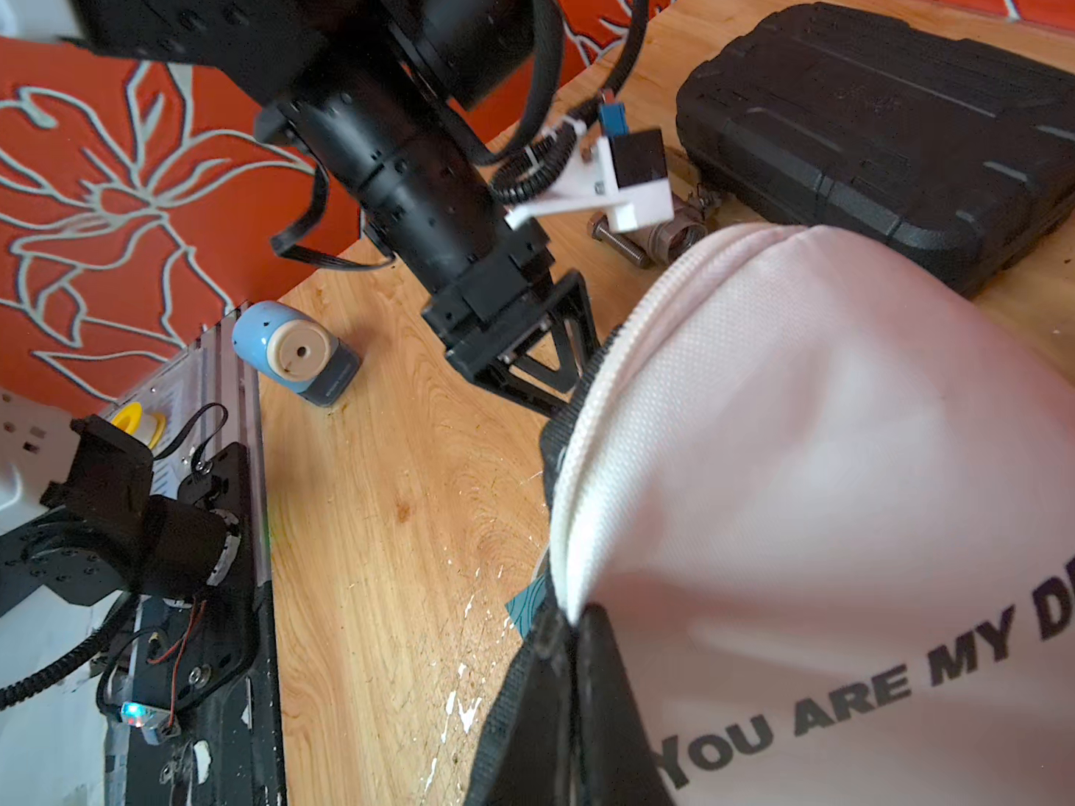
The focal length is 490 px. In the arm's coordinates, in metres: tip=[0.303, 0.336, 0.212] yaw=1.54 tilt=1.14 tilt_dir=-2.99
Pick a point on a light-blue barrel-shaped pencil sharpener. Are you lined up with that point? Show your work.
Light-blue barrel-shaped pencil sharpener: pixel (285, 344)
Going straight down, the gripper lands at: (721, 705)
Error right in the picture ≈ -0.298 m
Error up in the picture ≈ 0.225 m
Picture right, in the arm's axes = (cos(yaw), sin(yaw)) = (cos(1.54), sin(1.54)) = (0.031, 1.000)
Picture up, in the arm's axes = (-sin(yaw), cos(yaw)) = (-1.000, 0.031)
Move = error right × picture right + error up × picture up = -0.298 × (0.031, 1.000) + 0.225 × (-1.000, 0.031) = (-0.234, -0.291) m
New position = tip + move = (0.303, 0.336) + (-0.234, -0.291) = (0.069, 0.045) m
Length of the move = √((-0.234)² + (-0.291)²) = 0.373 m
Lined up (within 0.02 m)? 0.373 ≥ 0.02, so no
